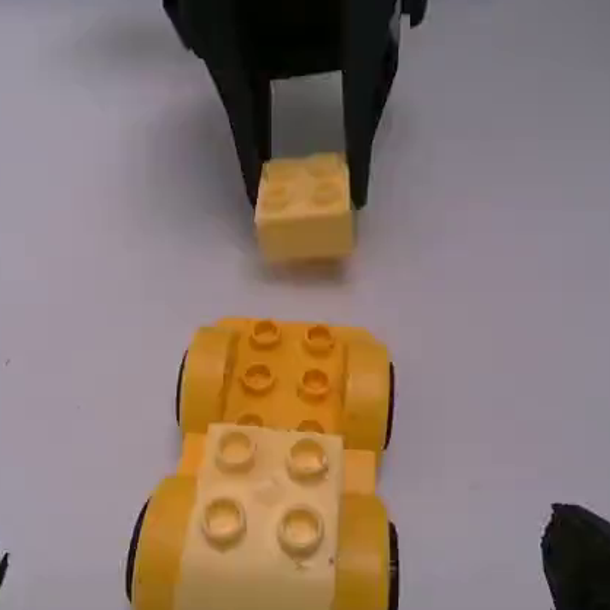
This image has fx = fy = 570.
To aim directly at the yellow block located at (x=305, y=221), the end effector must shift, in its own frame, up.
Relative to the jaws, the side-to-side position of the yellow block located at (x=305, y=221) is 0.4 in right.
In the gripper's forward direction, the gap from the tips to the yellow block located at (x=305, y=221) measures 4.7 in.
